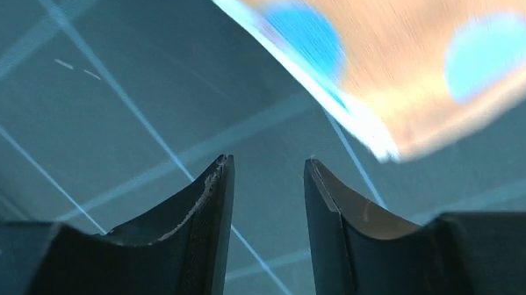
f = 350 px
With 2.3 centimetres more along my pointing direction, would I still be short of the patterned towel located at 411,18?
Yes
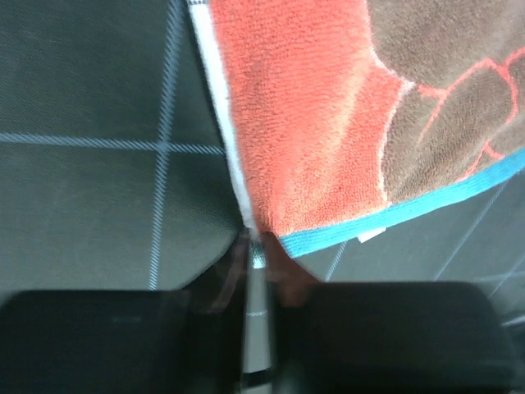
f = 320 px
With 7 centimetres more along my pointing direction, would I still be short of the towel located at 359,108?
No
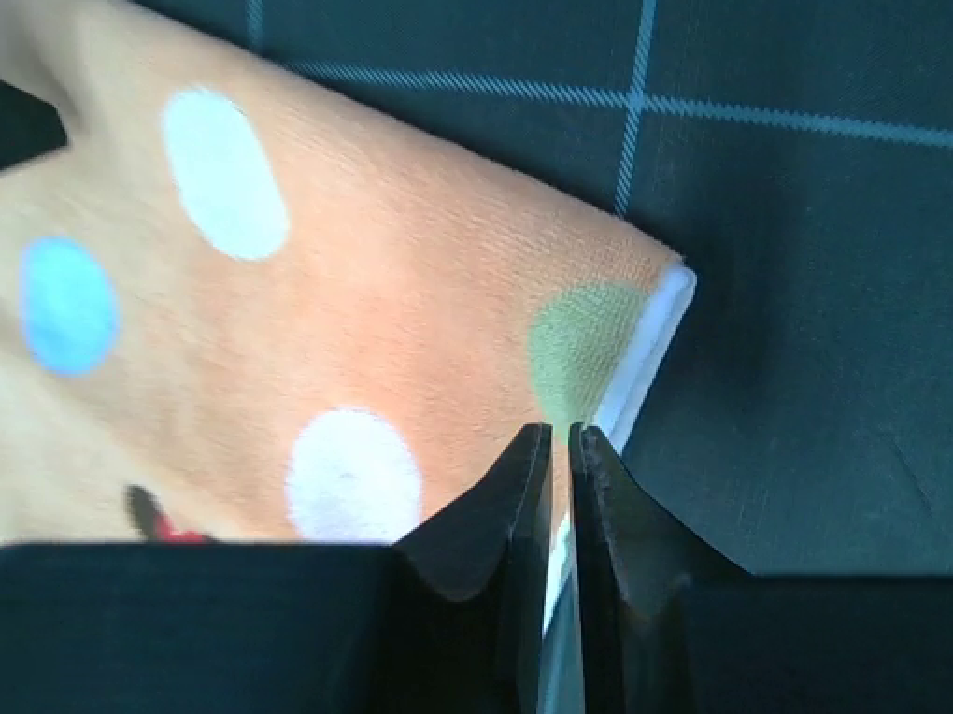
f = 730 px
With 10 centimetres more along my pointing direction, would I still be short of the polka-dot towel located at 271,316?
No
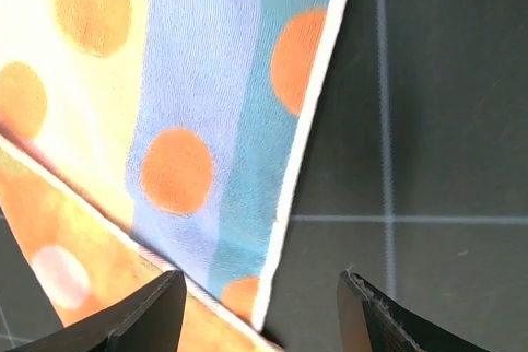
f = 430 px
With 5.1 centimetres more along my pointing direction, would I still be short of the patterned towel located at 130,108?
Yes
